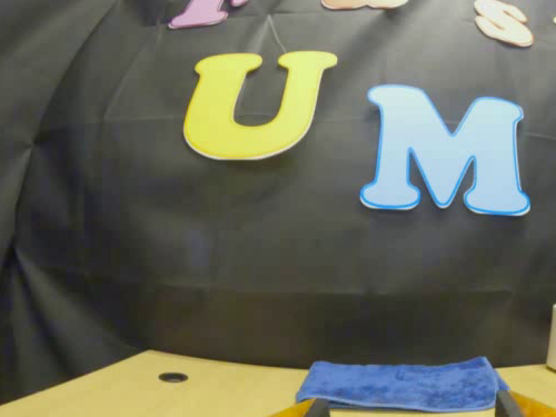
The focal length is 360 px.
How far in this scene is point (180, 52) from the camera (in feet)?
3.204

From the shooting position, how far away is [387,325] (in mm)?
694

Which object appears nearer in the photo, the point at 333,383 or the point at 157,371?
the point at 333,383

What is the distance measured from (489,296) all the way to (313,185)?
1.622ft

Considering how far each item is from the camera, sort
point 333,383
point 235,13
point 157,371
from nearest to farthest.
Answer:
point 333,383
point 157,371
point 235,13

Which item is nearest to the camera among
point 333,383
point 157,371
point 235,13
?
point 333,383

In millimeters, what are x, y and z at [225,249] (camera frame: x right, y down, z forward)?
(-123, 101, 803)

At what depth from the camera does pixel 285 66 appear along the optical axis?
0.905 metres

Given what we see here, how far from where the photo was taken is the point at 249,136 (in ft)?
2.793

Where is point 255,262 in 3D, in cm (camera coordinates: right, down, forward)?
(-5.4, 13.4, 78.3)

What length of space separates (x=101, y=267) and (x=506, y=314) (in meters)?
1.009

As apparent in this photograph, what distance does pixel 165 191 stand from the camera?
2.802 ft

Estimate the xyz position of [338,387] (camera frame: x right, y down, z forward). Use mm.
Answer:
(85, 350, 539)

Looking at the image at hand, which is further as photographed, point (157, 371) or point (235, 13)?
point (235, 13)

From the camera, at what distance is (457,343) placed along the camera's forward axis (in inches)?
25.62

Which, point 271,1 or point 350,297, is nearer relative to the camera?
point 350,297

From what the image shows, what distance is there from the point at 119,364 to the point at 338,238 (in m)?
0.625

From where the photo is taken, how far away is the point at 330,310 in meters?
0.728

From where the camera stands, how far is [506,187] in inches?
27.79

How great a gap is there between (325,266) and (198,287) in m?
0.304

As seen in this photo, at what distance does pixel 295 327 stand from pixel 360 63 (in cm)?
76.9

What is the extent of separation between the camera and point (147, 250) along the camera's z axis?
0.835 meters

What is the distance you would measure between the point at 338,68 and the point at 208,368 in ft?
2.938
